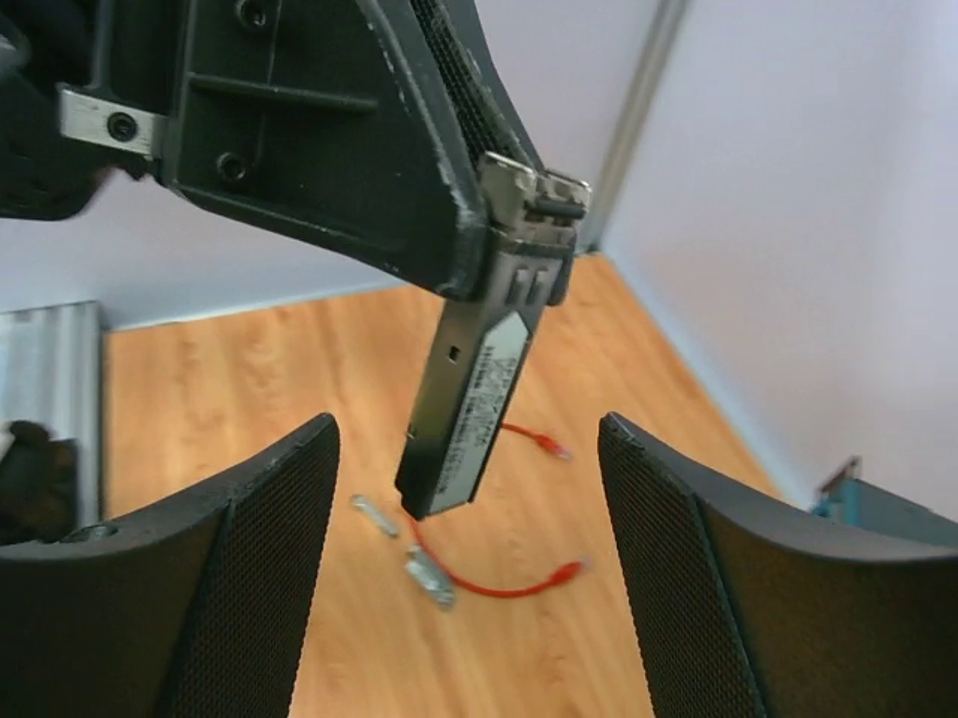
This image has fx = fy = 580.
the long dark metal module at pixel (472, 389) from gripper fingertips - 6.9 centimeters.
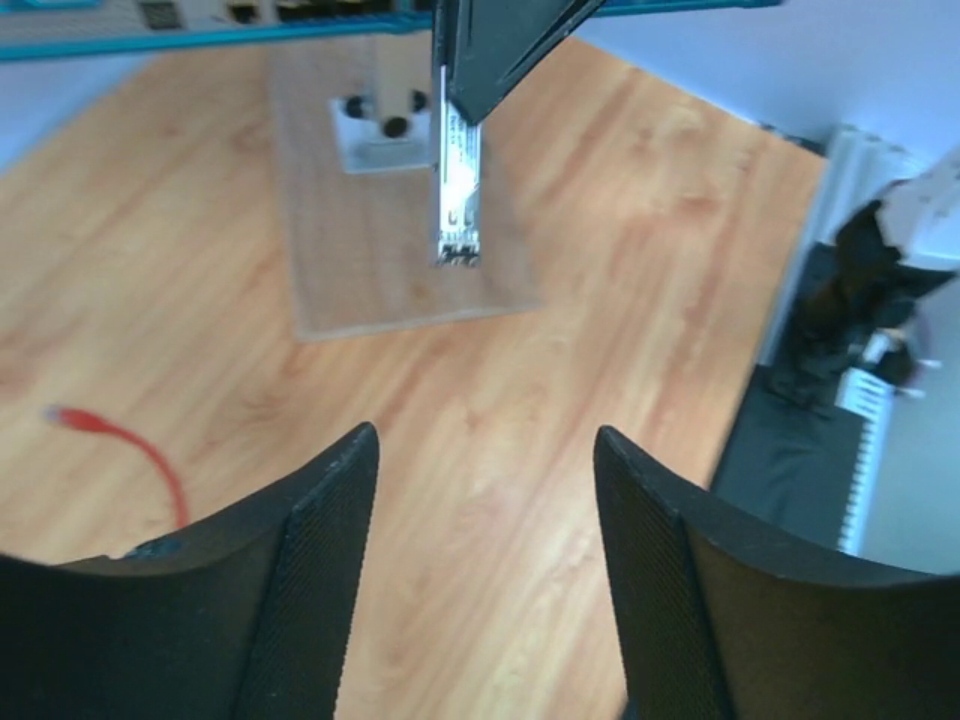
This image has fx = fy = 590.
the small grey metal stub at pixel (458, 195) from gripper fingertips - 7.4 centimeters.
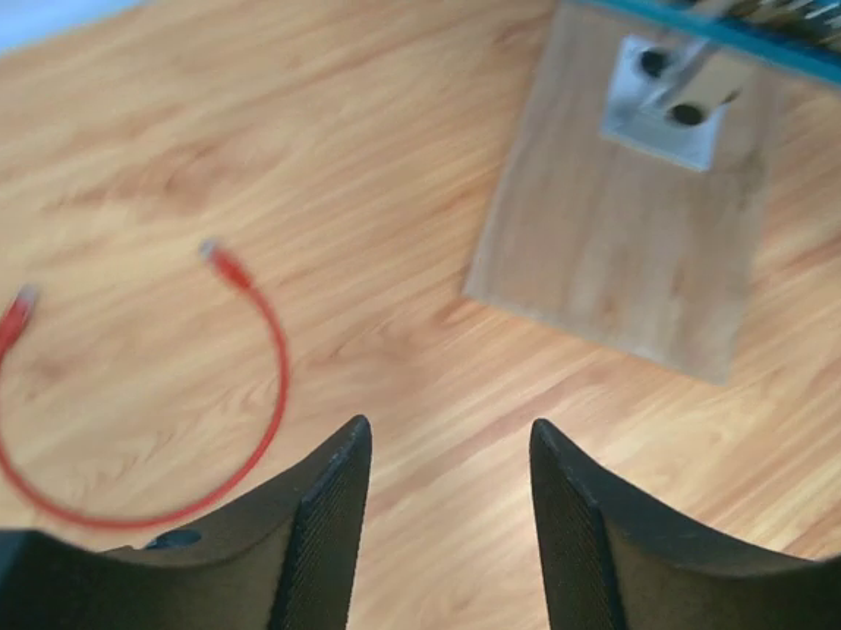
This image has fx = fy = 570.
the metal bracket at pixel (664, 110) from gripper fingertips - 40.3 centimeters.
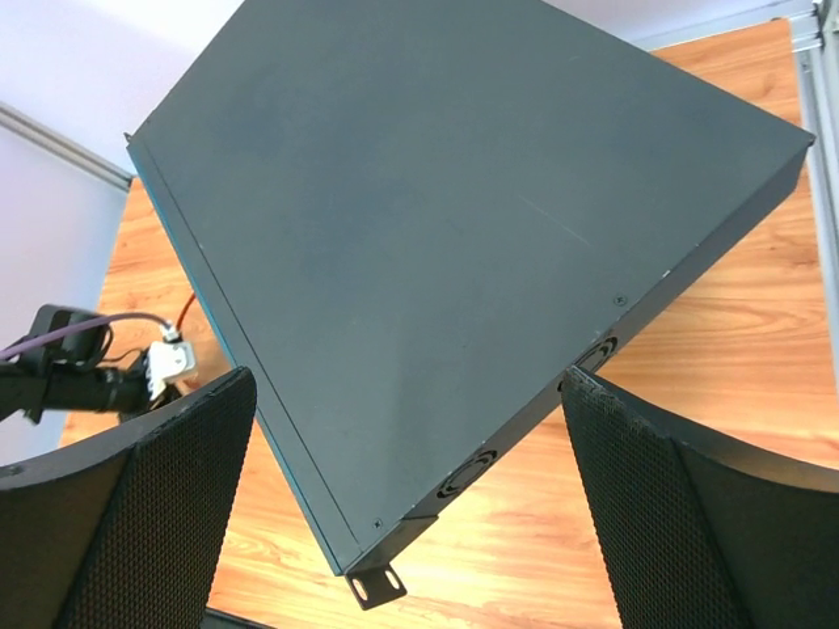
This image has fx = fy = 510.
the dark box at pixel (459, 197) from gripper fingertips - 15.6 centimeters.
